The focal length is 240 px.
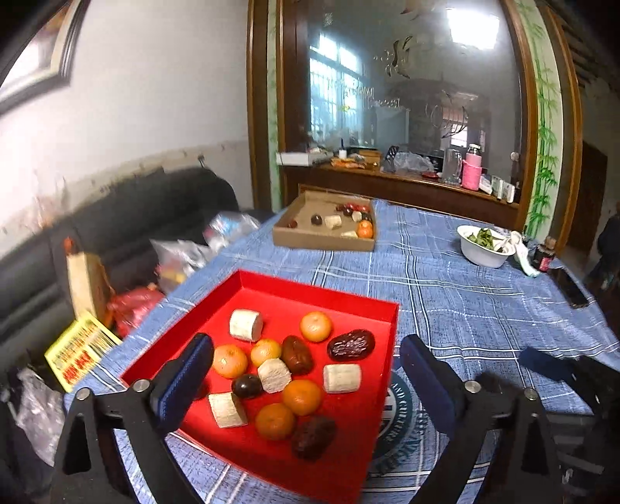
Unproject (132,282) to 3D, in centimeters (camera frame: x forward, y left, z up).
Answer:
(78.2, 71.1, -6.3)

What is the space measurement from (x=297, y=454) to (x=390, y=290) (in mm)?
268

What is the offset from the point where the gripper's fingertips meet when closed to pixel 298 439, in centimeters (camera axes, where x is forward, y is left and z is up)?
(1.5, 0.6, -9.6)

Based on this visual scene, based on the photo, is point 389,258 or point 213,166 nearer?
point 389,258

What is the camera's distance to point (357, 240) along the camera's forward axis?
42.3cm

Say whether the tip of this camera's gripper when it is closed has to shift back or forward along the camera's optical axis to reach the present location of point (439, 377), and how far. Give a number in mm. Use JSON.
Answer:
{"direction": "back", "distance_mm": 60}

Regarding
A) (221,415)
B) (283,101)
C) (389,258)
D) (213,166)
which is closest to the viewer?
(221,415)

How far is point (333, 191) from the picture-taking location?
105.3 cm

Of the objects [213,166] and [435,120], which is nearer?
[435,120]

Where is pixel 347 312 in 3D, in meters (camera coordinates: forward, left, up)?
(0.299, -0.052, -0.058)

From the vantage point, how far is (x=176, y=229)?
3.285 ft

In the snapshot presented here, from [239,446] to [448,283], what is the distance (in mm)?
380

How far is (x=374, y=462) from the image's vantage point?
0.139 metres

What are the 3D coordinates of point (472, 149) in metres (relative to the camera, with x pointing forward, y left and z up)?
(0.658, -0.629, 0.449)

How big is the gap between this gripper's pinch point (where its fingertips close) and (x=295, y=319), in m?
0.165

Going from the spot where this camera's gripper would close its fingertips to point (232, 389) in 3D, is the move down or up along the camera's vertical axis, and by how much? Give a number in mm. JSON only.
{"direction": "down", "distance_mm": 74}

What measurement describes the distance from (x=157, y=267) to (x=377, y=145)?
1156mm

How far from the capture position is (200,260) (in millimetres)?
809

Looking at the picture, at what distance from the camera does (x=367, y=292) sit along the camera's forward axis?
1.132ft

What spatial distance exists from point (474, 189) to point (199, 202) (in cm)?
126.5

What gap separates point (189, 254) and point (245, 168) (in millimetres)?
994

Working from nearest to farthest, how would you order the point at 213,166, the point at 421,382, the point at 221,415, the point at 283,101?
1. the point at 421,382
2. the point at 221,415
3. the point at 283,101
4. the point at 213,166

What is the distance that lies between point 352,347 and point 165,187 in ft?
3.723

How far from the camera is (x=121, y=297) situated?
0.604m

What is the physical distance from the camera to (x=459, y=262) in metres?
0.416

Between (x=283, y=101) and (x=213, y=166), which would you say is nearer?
(x=283, y=101)

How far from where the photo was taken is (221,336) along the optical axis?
26.2cm
